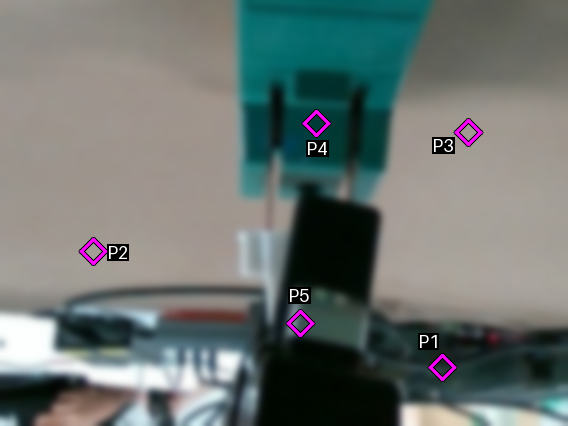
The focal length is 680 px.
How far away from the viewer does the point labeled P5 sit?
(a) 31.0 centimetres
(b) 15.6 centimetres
b
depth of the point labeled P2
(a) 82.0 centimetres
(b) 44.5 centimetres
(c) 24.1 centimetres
b
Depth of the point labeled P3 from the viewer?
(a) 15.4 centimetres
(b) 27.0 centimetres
b
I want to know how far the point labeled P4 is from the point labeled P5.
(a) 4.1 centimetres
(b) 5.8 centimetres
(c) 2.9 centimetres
b
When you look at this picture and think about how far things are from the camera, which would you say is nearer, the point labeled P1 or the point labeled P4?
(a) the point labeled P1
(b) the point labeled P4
b
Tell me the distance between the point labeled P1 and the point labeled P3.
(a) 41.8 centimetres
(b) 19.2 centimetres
a
